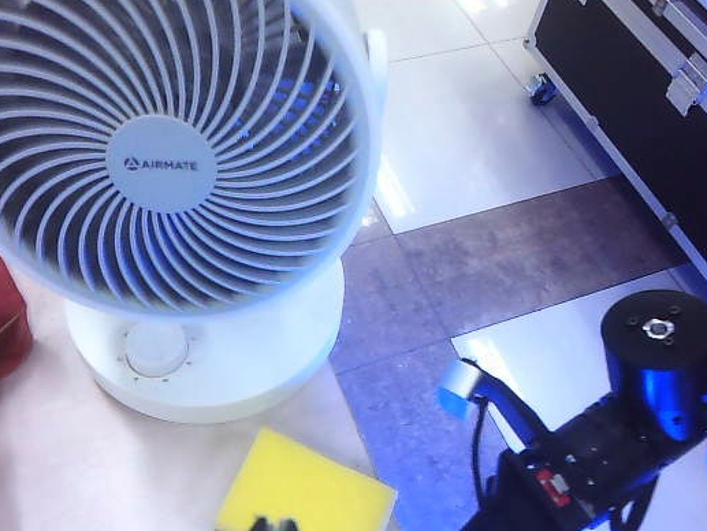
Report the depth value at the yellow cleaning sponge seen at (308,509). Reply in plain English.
From the viewpoint of this photo, the yellow cleaning sponge seen at (308,509) is 39.1 cm away.
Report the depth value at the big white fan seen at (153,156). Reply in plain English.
From the viewpoint of this photo, the big white fan seen at (153,156) is 26.3 cm away.
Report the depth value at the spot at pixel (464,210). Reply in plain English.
From the viewpoint of this photo, the spot at pixel (464,210) is 160.8 cm away.
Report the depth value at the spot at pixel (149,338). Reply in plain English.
From the viewpoint of this photo, the spot at pixel (149,338) is 41.6 cm away.
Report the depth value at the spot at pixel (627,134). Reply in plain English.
From the viewpoint of this photo, the spot at pixel (627,134) is 158.0 cm away.
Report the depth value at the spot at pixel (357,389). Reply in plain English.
From the viewpoint of this photo, the spot at pixel (357,389) is 128.5 cm away.
